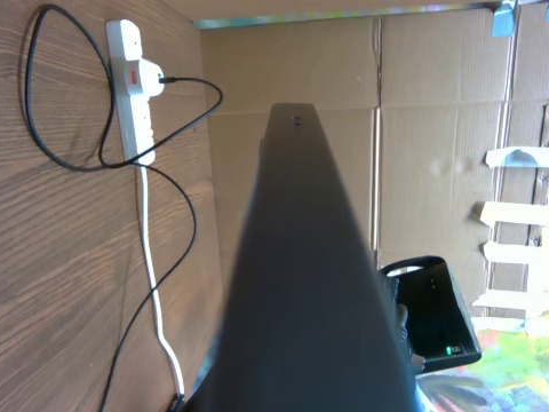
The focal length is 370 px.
What is the distance between the camera and the spot at pixel [544, 377], in inches? No need to be exact. Spell it out.
forty-three inches
Determine whether the red switch at [133, 76] is positioned farther from the camera than the spot at pixel [480, 103].
no
Which sits closer to the camera, the spot at pixel [113, 181] or the spot at pixel [491, 211], in this frame?
the spot at pixel [113, 181]
Say the depth of the spot at pixel [397, 242]. Give it in inches. No need to be exact. Spell it out.
forty-one inches
Need depth of the spot at pixel [236, 118] from the camera. Give it in inches. No need to be exact. Spell it out.
thirty-nine inches
What's the distance between the spot at pixel [491, 211] and the spot at pixel [97, 77], in inches? No need to be exact. Spell it out.
thirty-eight inches
